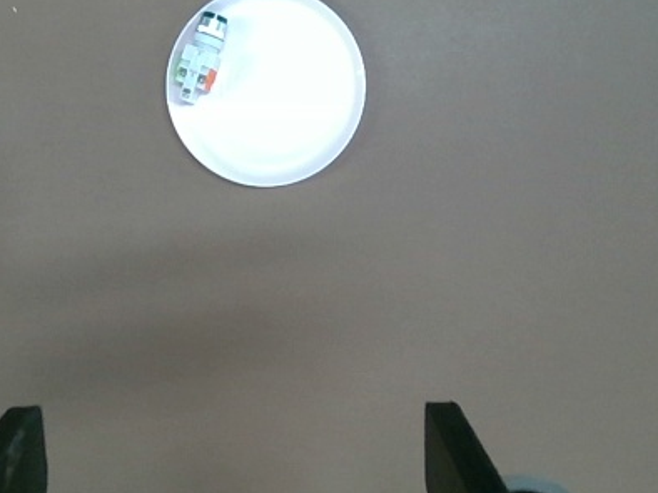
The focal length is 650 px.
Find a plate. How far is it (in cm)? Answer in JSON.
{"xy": [279, 112], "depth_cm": 61.5}
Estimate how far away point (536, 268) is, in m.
0.62
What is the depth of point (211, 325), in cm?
63.5
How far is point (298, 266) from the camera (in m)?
0.63
